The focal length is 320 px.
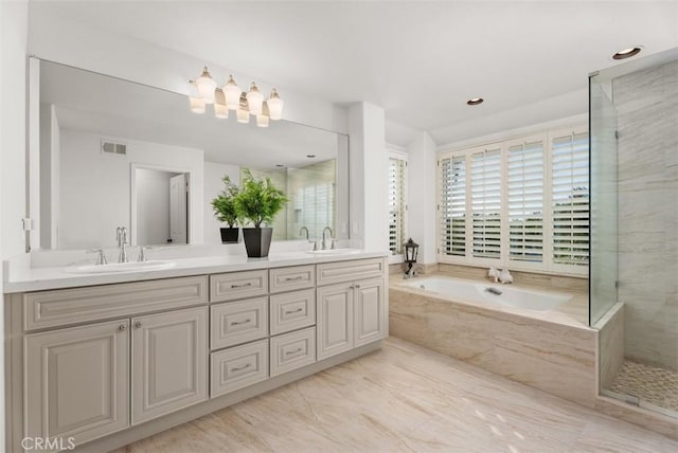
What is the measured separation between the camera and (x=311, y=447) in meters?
1.63

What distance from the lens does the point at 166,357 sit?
1676 mm

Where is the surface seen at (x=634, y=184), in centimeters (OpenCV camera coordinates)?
(219, -31, 238)

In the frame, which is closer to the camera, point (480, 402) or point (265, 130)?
point (480, 402)

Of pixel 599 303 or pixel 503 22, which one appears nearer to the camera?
pixel 503 22

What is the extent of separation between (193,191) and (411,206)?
274cm

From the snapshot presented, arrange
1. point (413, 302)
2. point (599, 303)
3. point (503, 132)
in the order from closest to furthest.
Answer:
point (599, 303), point (413, 302), point (503, 132)

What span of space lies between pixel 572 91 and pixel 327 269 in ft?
8.63

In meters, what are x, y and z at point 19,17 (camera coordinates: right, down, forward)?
(-1.48, -0.97, 1.48)

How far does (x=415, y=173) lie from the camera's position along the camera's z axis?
13.6 feet

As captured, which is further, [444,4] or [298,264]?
[298,264]

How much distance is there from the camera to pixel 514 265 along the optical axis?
350 cm

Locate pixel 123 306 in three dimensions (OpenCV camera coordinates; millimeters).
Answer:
(-1039, 386, 1546)

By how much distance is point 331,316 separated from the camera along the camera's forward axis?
242 cm

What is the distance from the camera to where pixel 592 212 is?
2.12 meters

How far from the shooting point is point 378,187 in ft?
10.5

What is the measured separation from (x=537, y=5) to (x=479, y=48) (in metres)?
0.42

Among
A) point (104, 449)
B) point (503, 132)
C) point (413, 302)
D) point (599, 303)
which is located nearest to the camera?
point (104, 449)

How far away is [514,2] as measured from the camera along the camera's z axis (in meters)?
1.71

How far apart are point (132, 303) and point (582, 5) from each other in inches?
111

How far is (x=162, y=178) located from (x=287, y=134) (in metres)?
1.09

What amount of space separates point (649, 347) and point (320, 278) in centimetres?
250

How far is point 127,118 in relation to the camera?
2061 mm
